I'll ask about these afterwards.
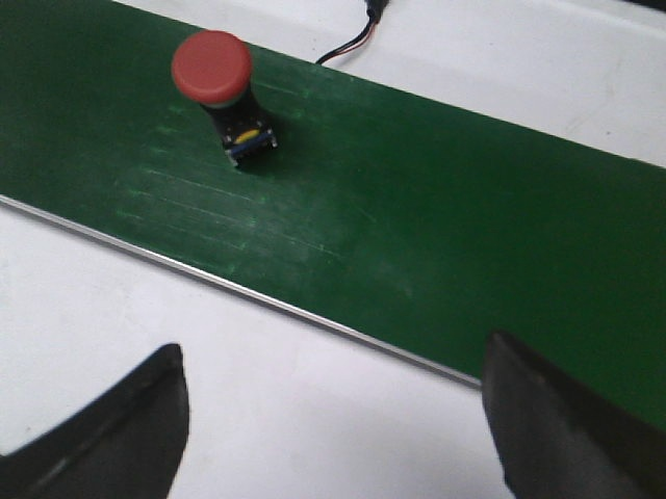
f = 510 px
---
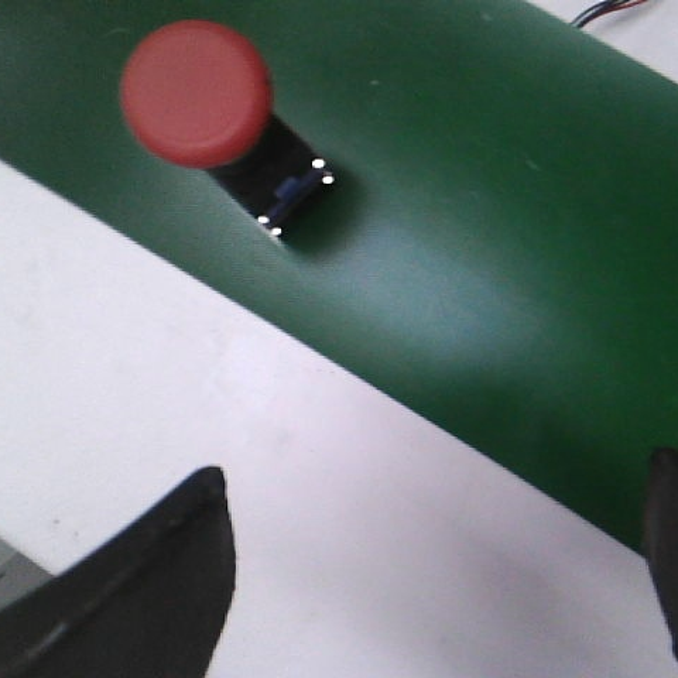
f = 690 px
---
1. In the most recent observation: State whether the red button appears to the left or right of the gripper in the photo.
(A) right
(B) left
B
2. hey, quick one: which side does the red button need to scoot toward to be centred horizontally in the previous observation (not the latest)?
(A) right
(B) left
A
